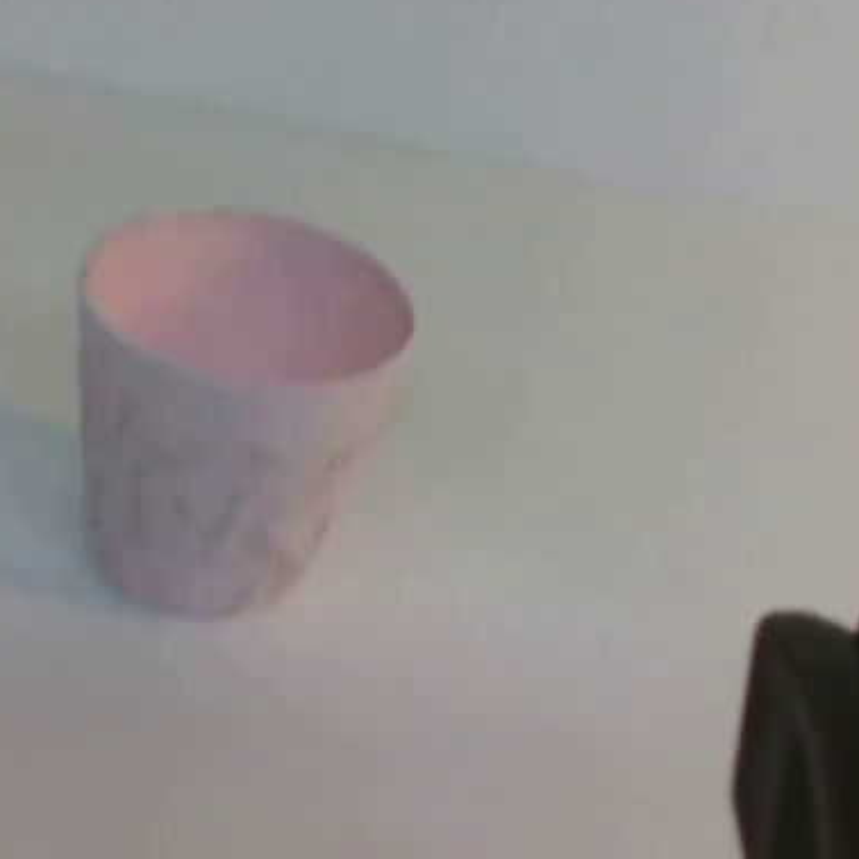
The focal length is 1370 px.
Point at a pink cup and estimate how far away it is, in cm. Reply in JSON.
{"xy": [180, 394], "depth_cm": 28.2}
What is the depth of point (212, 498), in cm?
30.1
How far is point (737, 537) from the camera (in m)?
0.39
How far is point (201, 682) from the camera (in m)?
0.31
